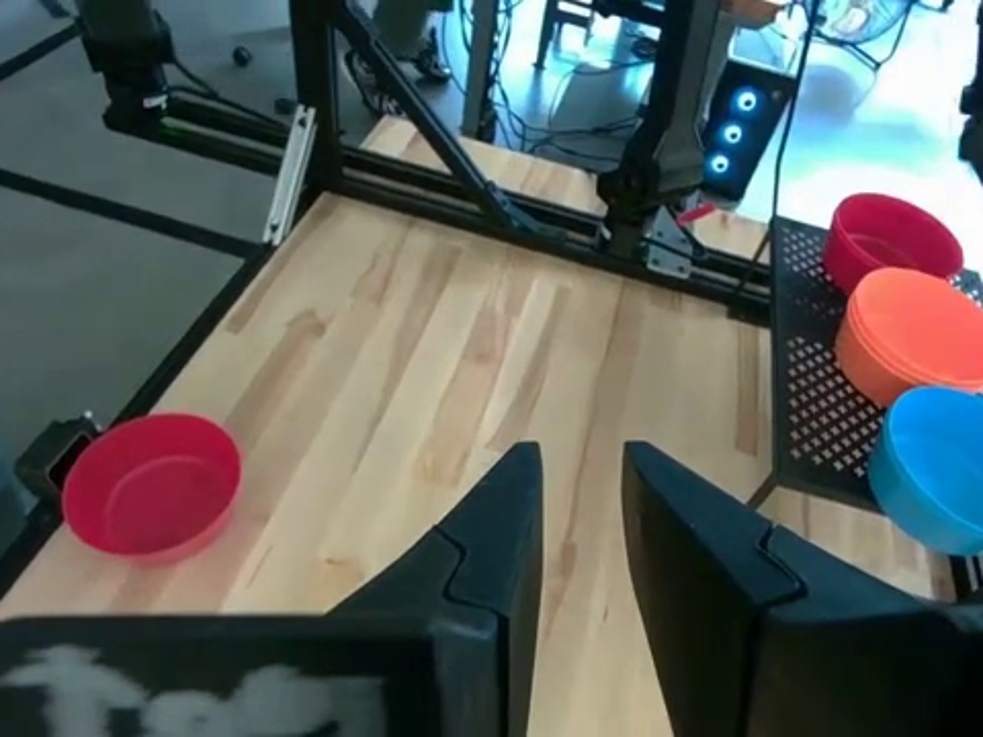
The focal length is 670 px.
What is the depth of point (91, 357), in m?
1.560
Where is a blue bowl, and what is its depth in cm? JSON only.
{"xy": [967, 482], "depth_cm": 47.4}
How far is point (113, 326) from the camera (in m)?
1.627
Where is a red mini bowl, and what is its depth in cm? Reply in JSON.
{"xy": [152, 482], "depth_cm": 52.5}
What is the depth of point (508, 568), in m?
0.066
